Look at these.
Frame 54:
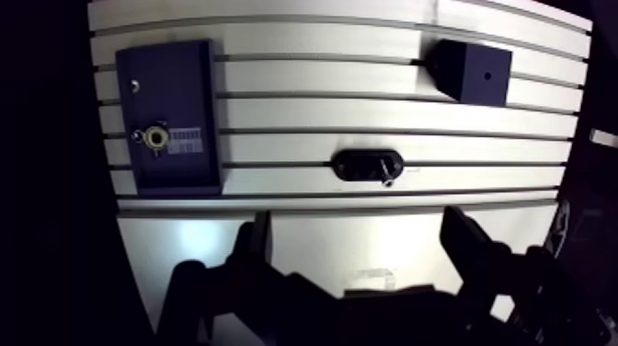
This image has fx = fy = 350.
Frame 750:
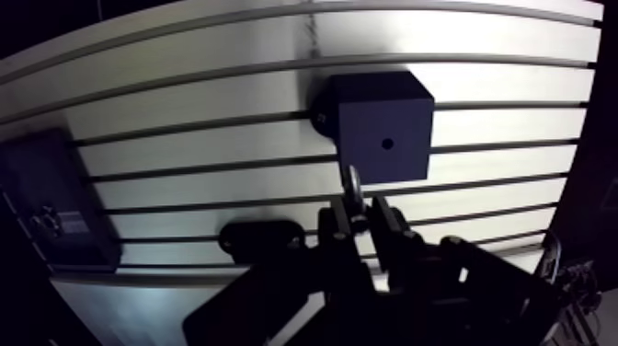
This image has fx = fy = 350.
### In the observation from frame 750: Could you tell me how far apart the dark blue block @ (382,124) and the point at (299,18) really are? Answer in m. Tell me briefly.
Roughly 0.116 meters in a straight line.

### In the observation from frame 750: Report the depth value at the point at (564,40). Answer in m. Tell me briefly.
Estimated at 0.273 meters.

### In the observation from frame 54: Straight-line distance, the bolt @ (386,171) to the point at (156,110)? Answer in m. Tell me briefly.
The distance is about 0.324 meters.

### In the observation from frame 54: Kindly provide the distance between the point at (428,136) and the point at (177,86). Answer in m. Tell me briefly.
I'd say 0.357 meters.

